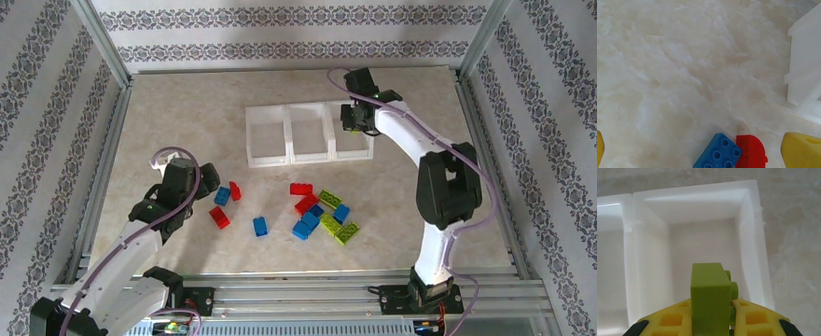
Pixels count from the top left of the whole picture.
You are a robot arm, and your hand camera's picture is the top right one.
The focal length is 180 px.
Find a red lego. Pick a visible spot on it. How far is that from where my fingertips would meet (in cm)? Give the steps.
Where the fingertips would meet: pixel (692, 140), depth ≈ 9.4 cm
Red lego: pixel (752, 164), depth ≈ 18.9 cm
Forward = object depth - fingertip depth = 18.9 - 9.4 = 9.5 cm
Right of the fingertips ≈ 6.4 cm
Down from the fingertips ≈ 6.0 cm
Total distance = √(forward² + right² + down²) = √(9.5² + 6.4² + 6.0²) = 12.9 cm
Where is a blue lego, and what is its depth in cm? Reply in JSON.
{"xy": [717, 159], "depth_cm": 18.7}
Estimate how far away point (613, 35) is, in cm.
23.1
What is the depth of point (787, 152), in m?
0.089
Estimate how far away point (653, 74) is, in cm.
22.6
